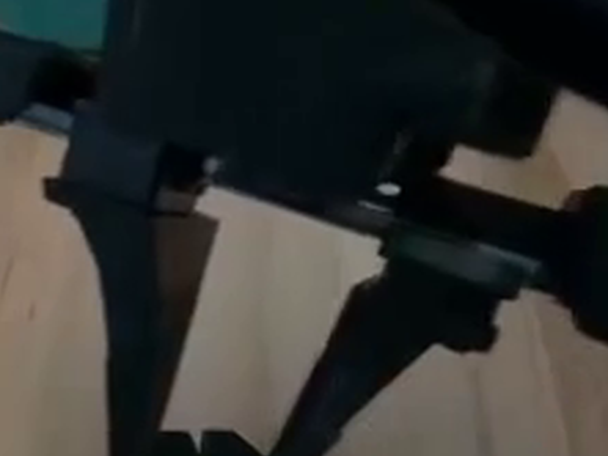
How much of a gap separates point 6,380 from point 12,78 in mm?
104

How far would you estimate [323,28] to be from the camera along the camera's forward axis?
13.5 centimetres

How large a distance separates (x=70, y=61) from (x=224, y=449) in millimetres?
123

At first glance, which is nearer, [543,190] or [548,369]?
[548,369]

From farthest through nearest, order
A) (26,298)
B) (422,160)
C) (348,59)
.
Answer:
(26,298)
(422,160)
(348,59)

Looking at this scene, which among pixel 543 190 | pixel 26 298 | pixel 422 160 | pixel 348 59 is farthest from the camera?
pixel 543 190

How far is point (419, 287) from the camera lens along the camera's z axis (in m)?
0.18

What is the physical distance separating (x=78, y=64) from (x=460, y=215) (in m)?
0.09

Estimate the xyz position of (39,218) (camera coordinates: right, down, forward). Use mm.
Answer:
(-94, -4, 311)

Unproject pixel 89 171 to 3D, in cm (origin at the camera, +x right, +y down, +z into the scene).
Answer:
(-4.5, -1.2, 18.5)

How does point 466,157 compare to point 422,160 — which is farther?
point 466,157

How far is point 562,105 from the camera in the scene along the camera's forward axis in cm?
39.2

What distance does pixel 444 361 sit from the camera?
27.9cm

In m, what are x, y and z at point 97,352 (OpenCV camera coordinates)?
(-0.063, 0.038, 0.266)

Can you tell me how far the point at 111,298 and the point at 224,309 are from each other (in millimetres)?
90

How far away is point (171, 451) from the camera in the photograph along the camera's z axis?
3.71 inches

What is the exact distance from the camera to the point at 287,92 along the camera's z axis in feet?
0.45

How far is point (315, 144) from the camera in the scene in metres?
0.14

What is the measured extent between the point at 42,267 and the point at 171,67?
16.7 centimetres

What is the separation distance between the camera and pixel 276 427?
253 millimetres

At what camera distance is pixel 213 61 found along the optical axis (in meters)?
0.14
